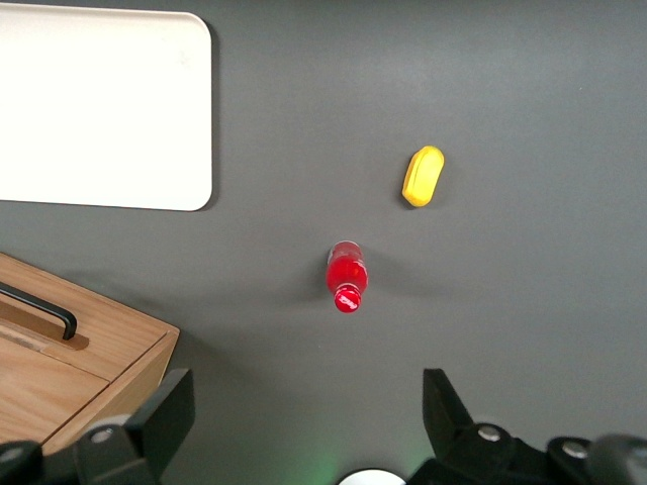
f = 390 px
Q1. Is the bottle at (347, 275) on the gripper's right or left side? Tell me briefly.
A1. Going by the photo, right.

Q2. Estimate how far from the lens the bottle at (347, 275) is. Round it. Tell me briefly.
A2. The depth is 44 centimetres.

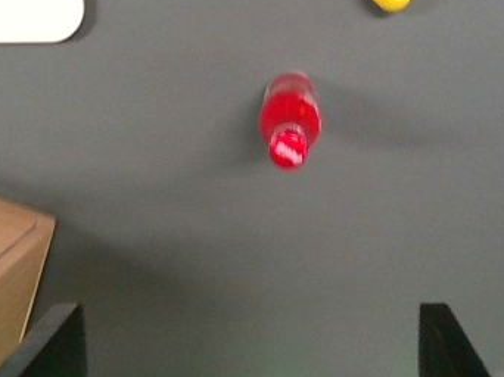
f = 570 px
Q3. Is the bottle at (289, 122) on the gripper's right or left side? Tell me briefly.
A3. Going by the photo, right.

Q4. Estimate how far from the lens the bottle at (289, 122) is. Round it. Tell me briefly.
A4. The depth is 42 centimetres.

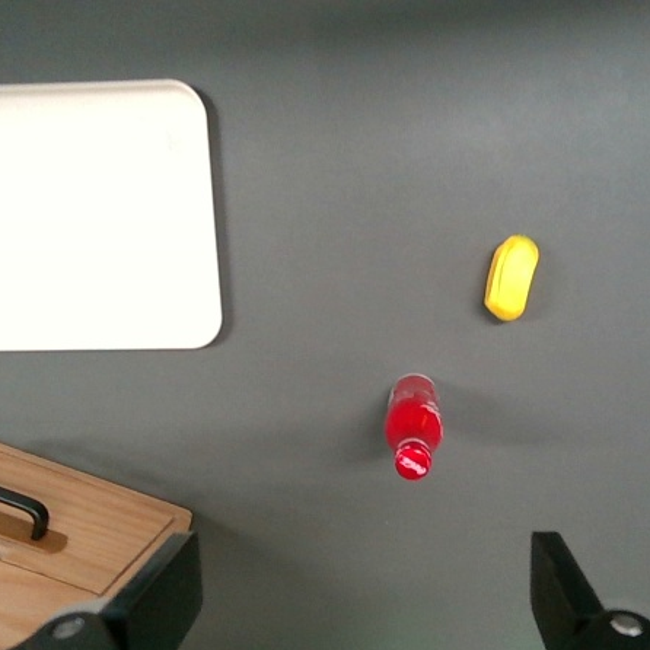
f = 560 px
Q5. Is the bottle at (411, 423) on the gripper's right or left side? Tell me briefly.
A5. Going by the photo, right.

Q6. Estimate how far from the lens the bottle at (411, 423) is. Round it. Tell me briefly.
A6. The depth is 46 centimetres.

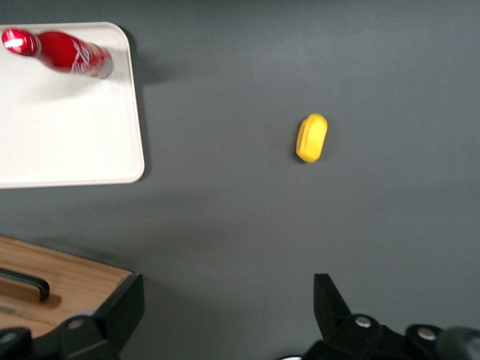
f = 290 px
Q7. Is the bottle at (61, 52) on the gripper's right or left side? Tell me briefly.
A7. Going by the photo, left.

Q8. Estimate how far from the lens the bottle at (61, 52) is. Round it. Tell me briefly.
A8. The depth is 35 centimetres.

